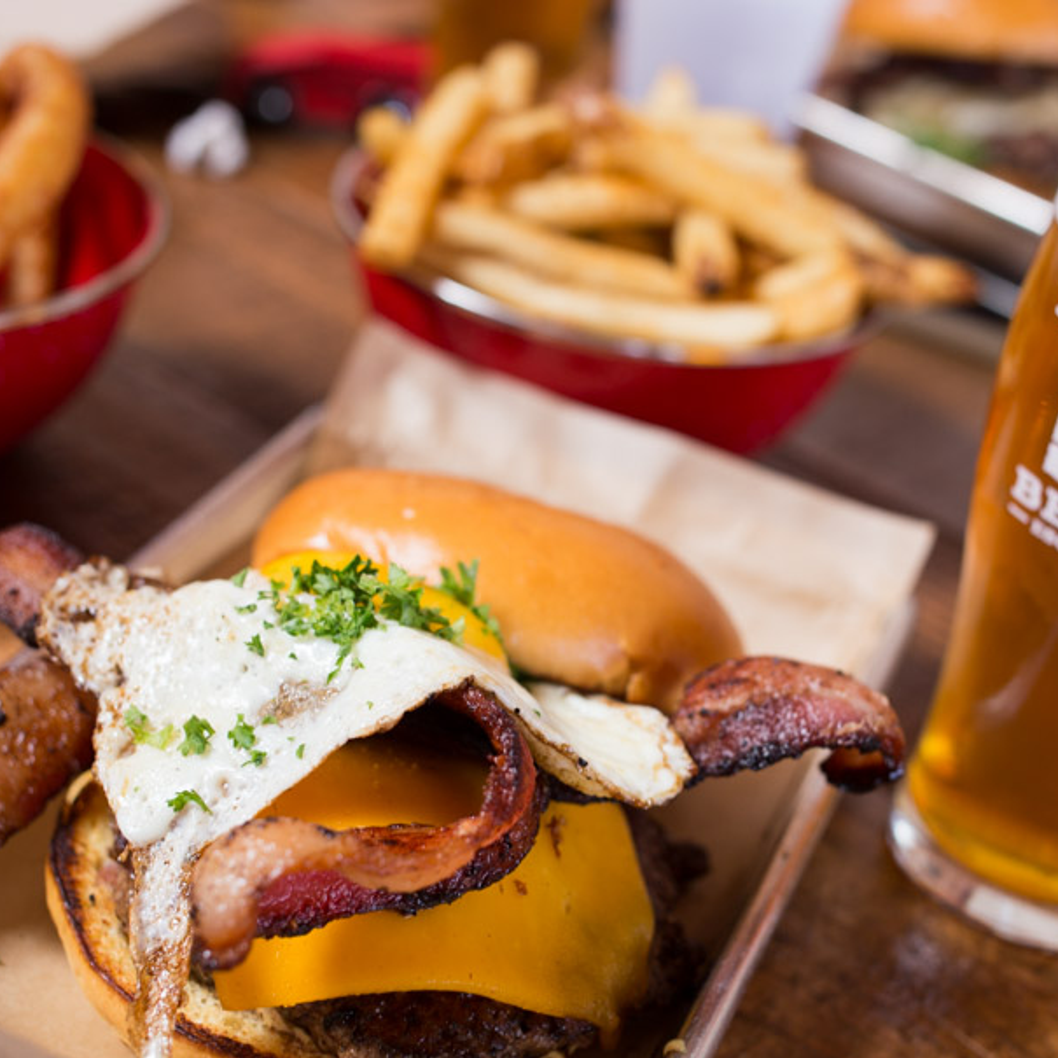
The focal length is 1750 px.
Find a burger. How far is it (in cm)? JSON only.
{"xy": [396, 793], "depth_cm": 28.6}
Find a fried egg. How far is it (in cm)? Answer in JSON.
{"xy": [298, 700], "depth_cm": 27.9}
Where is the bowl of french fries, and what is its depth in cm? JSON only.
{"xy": [621, 247], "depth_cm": 49.3}
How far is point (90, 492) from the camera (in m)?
0.423
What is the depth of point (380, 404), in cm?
42.6
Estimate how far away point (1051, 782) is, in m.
0.348
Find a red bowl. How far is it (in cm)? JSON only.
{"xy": [600, 361], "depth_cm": 43.3}
